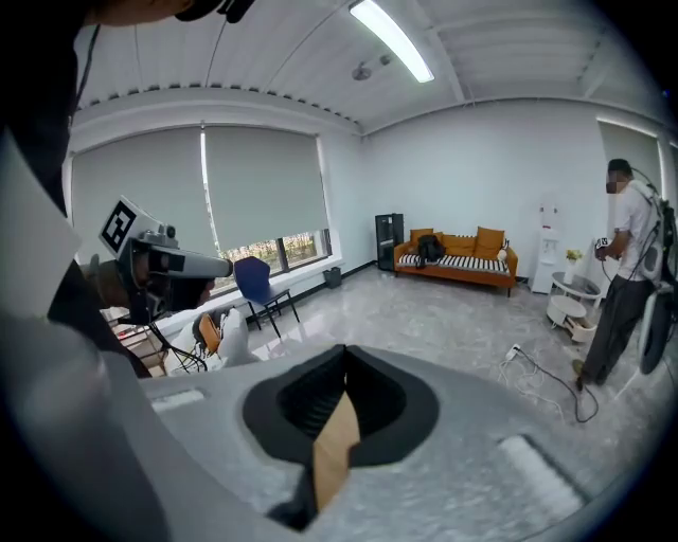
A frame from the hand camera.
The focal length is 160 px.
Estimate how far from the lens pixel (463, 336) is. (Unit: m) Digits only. 1.198
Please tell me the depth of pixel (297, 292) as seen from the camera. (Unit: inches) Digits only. 92.4
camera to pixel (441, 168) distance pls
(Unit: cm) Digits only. 217.2
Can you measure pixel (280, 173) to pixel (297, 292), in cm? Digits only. 181.2
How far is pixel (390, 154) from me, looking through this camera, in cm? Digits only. 266.9
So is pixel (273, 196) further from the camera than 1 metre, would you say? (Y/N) Y.
